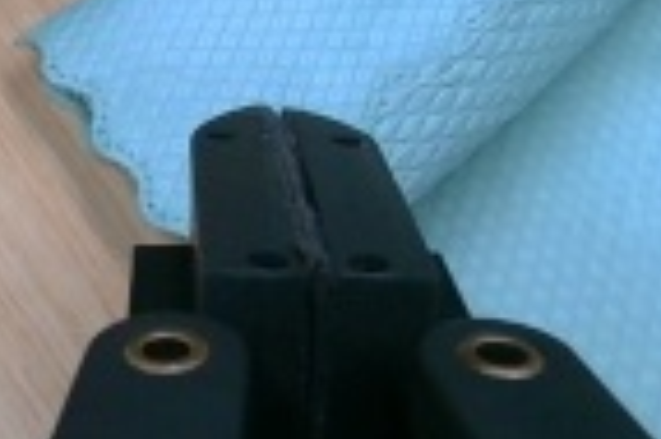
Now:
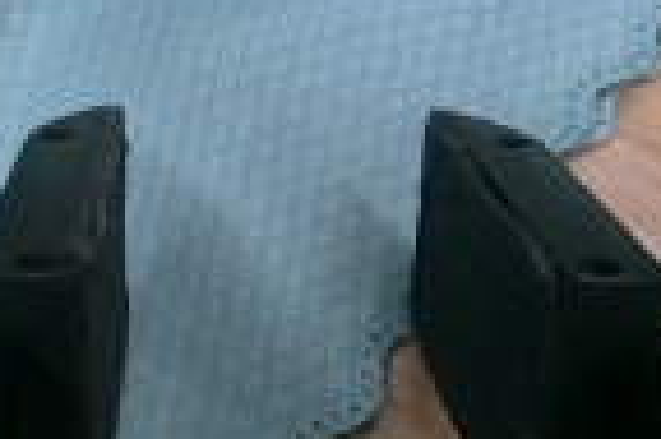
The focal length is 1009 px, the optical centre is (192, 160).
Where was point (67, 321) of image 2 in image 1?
on the gripper
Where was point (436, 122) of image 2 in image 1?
on the gripper
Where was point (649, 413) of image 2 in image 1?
on the gripper
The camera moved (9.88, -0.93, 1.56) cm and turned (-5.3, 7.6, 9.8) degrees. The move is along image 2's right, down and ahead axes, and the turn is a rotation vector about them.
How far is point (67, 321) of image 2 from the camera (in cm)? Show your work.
Same point in image 1: it moves with the camera, so can't triangulate
Depth ≈ 6.8 cm
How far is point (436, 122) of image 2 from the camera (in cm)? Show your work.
Same point in image 1: it moves with the camera, so can't triangulate
Depth ≈ 9.1 cm
